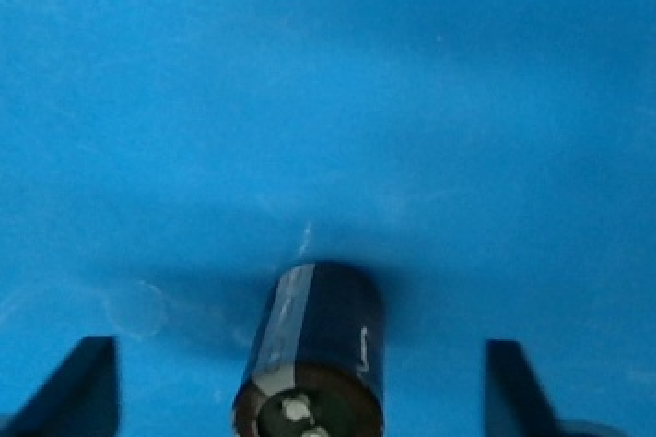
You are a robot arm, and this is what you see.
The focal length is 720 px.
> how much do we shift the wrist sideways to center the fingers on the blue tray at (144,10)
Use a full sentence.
Centering the tool tip on the blue tray at (144,10) calls for a sideways translation of 3.5 centimeters to the left.
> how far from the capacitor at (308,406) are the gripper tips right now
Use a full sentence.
From the end effector fingertips to the capacitor at (308,406) it is 2.6 centimeters.
